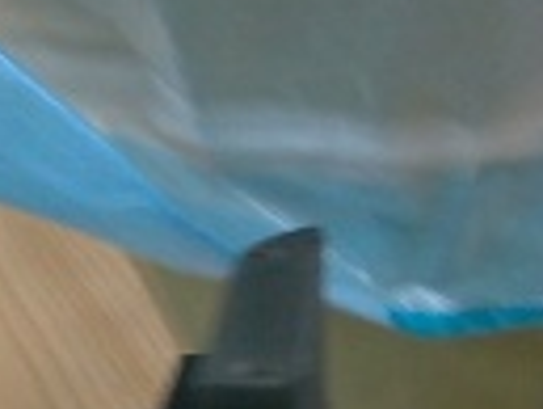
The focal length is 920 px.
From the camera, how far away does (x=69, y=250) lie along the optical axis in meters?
0.274

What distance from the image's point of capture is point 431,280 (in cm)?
13.7

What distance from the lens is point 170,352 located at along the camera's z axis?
0.233 meters

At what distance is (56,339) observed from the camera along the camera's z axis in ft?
0.806

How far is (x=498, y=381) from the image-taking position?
0.158 m

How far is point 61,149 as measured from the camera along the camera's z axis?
0.132m
